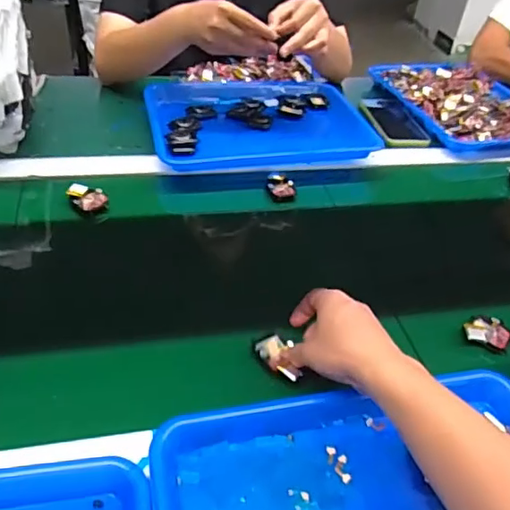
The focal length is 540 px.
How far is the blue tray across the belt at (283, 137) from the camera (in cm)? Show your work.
Opposite edges: (150, 132), (377, 134)
Actual span ≈ 36.2 cm
Span in the image = sqrt((377 - 150)^2 + (134 - 132)^2) = 227 px
Distance = focal length * actual span / span in the image = 540 * 36.2 / 227 = 86.1 cm
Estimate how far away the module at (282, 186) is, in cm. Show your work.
Opposite edges: (265, 188), (295, 188)
Actual span ≈ 4.2 cm
Span in the image = 295 - 265 = 30 px
Distance = focal length * actual span / span in the image = 540 * 4.2 / 30 = 75.6 cm
